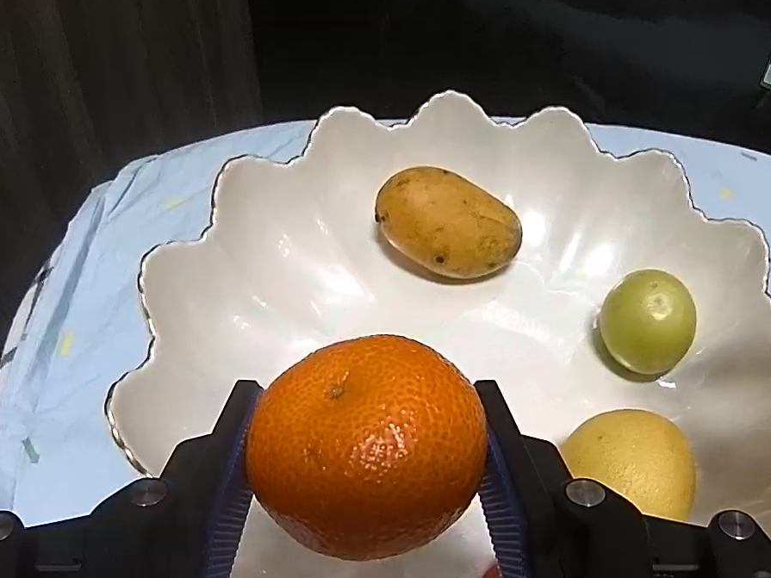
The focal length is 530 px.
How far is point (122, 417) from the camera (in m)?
0.151
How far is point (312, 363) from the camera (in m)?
0.098
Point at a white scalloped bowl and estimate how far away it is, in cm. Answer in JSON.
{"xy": [284, 259], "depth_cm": 24.2}
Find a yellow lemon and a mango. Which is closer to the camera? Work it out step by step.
Yellow lemon: at (634, 462), depth: about 14.8 cm
Mango: at (448, 221), depth: about 24.4 cm
Comparison: 14.8 < 24.4
Closer to the camera: yellow lemon
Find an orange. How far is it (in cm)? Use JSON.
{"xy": [366, 444], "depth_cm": 8.2}
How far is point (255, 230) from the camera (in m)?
0.233
